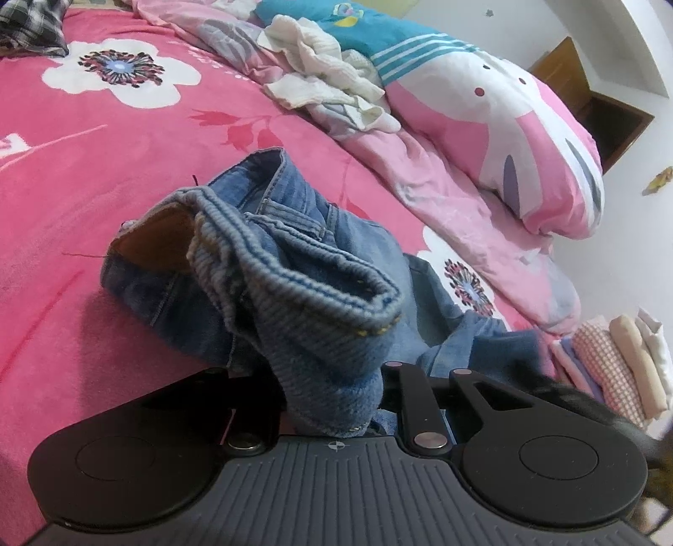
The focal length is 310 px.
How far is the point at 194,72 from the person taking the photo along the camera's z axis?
361 mm

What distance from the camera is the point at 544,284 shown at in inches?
25.62

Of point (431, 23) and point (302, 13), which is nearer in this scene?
point (302, 13)

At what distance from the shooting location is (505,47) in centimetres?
172.1

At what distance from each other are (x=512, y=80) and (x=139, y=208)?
0.732 metres

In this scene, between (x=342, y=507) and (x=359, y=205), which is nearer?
(x=342, y=507)

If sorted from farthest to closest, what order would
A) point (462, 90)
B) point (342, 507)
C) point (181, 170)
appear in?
point (462, 90), point (181, 170), point (342, 507)

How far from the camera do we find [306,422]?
0.066 meters

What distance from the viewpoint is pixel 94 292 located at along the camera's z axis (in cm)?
12.1

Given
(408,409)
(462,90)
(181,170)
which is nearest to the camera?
(408,409)

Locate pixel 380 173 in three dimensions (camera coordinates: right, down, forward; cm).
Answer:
(6.9, -16.8, 49.5)

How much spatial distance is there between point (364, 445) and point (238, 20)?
74.9 centimetres

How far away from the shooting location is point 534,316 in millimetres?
606

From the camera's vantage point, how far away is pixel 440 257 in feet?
1.539

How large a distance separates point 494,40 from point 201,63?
2442 mm

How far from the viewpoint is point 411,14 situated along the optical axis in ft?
5.447

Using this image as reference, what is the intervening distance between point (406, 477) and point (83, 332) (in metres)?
0.142

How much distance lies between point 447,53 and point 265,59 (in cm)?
38.0

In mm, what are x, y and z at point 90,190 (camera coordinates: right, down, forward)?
(-158, -55, 150)

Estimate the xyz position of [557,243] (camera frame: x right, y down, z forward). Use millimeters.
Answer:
(1429, -211, 1686)

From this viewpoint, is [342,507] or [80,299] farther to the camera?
[80,299]

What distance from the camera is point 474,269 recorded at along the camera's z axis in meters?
0.538

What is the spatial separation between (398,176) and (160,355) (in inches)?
17.72
